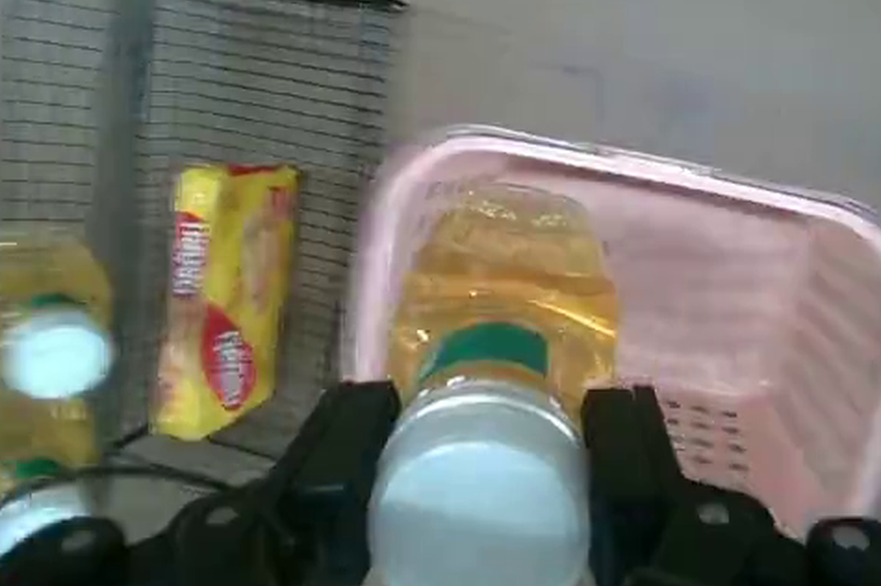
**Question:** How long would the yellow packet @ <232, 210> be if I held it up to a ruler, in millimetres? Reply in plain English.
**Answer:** Approximately 200 mm.

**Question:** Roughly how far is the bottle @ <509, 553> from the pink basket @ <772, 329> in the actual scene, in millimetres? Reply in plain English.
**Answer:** They're about 452 mm apart.

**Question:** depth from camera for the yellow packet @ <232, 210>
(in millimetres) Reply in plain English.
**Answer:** The depth is 513 mm.

